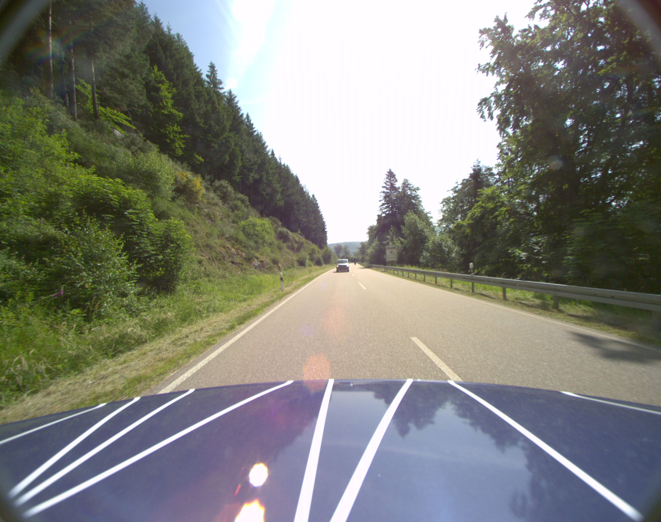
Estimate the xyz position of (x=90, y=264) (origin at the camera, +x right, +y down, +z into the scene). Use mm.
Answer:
(-6312, 36, 6074)

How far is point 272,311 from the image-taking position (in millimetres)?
8247

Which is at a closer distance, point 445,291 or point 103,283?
point 103,283

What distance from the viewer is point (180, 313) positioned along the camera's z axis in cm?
756

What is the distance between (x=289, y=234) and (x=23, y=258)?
1692 inches

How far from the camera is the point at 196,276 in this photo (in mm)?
11632

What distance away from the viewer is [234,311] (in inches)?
344

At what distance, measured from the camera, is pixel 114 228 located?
293 inches

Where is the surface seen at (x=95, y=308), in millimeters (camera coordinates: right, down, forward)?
(-5513, 1050, 5421)

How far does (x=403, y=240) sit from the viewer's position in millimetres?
47450

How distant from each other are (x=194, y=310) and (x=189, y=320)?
0.51 metres

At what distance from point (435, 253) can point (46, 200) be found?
118ft

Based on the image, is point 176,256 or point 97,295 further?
point 176,256

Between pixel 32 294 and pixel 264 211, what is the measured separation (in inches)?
2450

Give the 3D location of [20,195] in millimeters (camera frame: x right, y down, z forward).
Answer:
(-9788, -2147, 7302)

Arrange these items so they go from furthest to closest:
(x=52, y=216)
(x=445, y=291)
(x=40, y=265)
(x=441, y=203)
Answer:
(x=441, y=203), (x=445, y=291), (x=52, y=216), (x=40, y=265)

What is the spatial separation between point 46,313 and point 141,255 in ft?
9.71

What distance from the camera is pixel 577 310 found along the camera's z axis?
7.37m

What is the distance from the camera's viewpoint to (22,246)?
664 cm

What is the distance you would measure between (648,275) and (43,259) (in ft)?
57.9

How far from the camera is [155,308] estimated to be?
7620 millimetres

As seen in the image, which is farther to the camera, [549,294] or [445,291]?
[445,291]

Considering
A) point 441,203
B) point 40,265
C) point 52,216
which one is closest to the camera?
point 40,265
